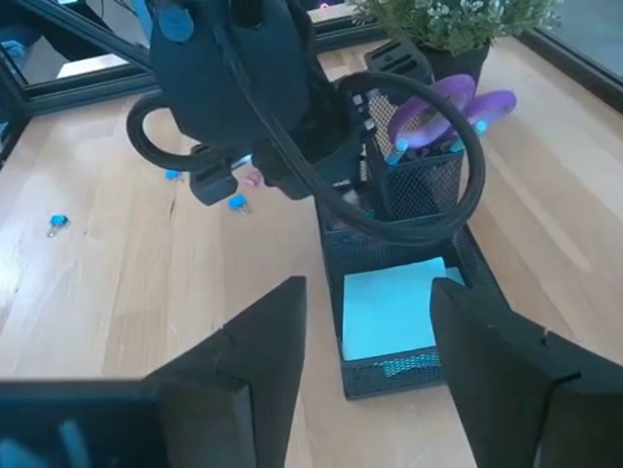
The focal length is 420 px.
The range from the camera to the organizer seen at x=358, y=377 is 0.256 m.
The range from the camera to the spot at pixel x=273, y=64 is 0.172 m.
The range from the camera to the spot at pixel x=21, y=337 is 0.349 m.
The range from the camera to the spot at pixel x=64, y=108 is 0.645 m.
